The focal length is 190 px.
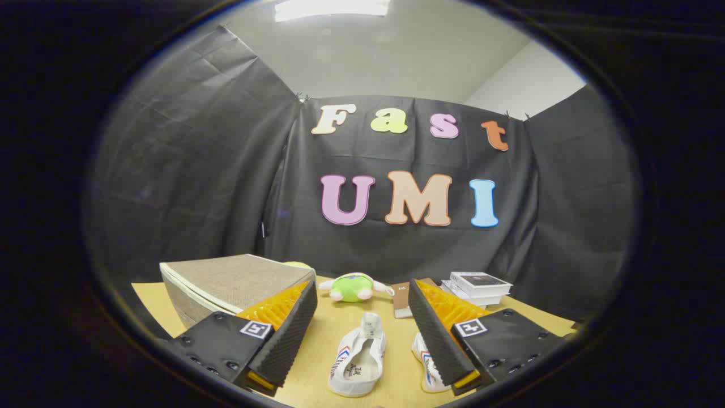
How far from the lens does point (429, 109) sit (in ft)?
3.593

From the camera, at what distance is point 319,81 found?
1.158m

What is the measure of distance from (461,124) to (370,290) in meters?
1.286

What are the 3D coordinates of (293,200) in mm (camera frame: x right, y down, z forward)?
(-463, -80, 1107)

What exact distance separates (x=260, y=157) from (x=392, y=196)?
86.8 cm

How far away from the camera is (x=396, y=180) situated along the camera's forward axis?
1050 mm

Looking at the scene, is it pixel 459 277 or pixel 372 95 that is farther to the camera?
pixel 372 95

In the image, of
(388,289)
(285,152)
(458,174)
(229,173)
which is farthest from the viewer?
(285,152)

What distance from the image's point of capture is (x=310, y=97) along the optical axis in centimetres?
130.1

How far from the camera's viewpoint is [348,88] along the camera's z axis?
1.245 m

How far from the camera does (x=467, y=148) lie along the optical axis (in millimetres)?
1018

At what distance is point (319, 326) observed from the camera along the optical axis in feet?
1.230

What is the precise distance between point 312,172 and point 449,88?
1.580 metres

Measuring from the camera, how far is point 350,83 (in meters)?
1.196

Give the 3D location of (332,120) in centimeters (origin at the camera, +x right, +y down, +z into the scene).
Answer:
(-24.3, -74.6, 117.7)

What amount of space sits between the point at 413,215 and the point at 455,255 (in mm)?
360

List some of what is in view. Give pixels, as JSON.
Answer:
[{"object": "counter", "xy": [396, 368]}, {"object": "storage box", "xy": [234, 285]}, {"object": "brown book", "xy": [404, 302]}]
